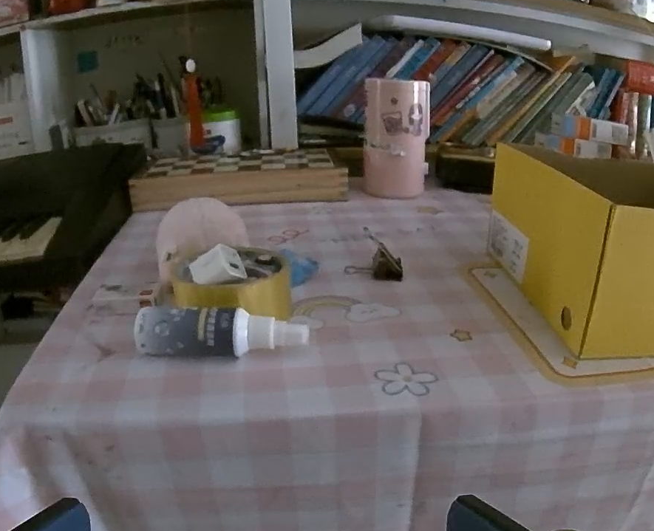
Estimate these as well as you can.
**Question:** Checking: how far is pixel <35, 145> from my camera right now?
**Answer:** Maybe 86.5 centimeters.

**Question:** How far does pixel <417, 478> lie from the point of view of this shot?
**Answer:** The camera is 33.7 centimeters from pixel <417, 478>.

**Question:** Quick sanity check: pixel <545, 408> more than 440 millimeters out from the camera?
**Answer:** No.

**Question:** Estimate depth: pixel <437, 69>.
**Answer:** I'd say 90.5 centimeters.

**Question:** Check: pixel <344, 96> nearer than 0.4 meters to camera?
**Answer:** No.

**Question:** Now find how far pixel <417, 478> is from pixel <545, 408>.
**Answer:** Straight line: 9.6 centimeters.

